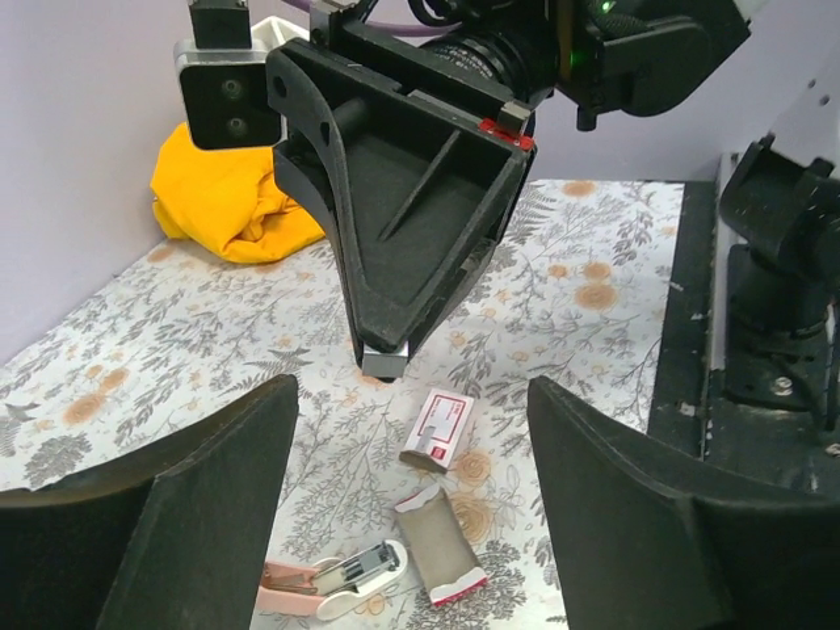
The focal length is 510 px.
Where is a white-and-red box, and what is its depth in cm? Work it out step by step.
Pixel: (429, 449)
Edge pixels: (416, 420), (460, 438)
Size in pixels = √((460 − 416)² + (438 − 420)²) = 48 px
True size ≈ 3.8 cm
Depth = focal length × true size / size in pixels = 510 × 3.8 / 48 = 40.4 cm
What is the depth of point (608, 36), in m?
0.22
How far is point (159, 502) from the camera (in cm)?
7.1
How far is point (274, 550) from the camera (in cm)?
36.6
